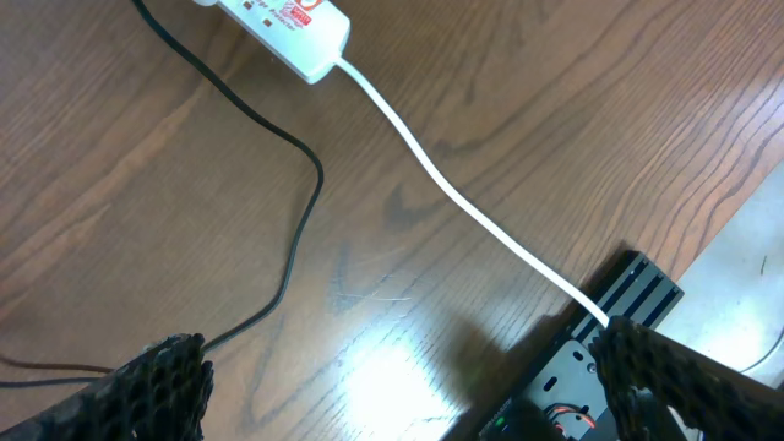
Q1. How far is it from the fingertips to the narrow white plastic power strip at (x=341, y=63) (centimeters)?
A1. 31.3 centimetres

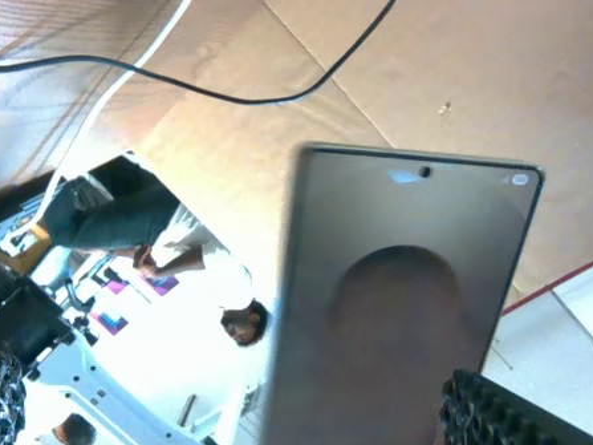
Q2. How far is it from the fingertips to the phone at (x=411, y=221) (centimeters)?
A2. 6.9 centimetres

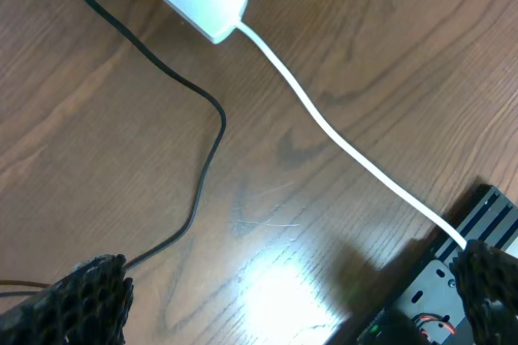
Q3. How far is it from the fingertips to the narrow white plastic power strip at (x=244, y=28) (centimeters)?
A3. 31.3 centimetres

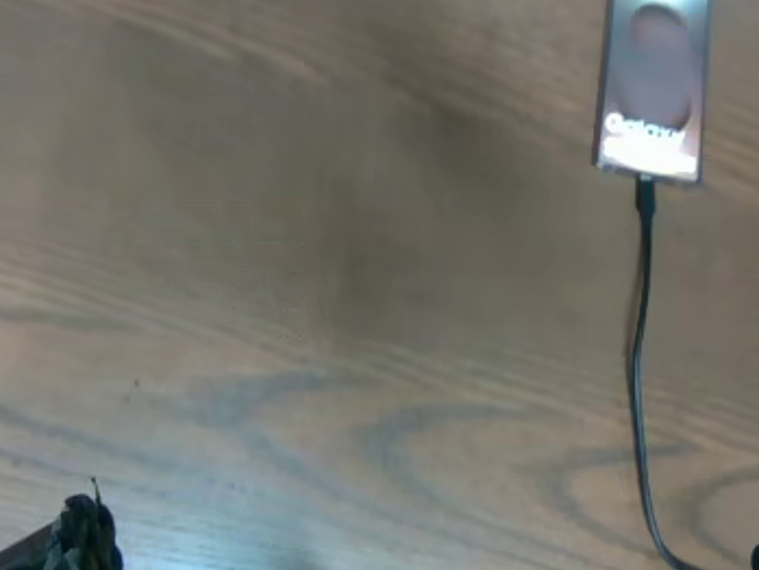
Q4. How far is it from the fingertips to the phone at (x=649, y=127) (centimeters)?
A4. 44.9 centimetres

